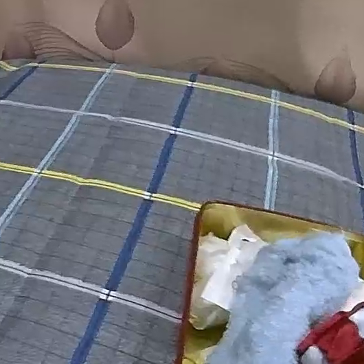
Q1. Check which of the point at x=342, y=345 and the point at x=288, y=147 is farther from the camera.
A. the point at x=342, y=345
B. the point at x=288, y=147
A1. B

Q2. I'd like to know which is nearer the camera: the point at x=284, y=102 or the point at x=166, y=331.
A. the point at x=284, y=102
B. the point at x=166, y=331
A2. B

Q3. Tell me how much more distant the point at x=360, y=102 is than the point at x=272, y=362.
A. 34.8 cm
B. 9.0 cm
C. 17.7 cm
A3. A

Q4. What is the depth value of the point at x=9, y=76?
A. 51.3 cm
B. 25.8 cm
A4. A

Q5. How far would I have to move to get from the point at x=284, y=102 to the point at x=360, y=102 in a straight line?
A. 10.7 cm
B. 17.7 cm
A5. A

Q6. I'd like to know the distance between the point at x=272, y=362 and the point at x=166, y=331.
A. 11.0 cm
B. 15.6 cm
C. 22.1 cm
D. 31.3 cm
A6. A

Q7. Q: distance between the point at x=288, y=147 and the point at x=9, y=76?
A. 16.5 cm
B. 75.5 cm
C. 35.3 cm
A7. C

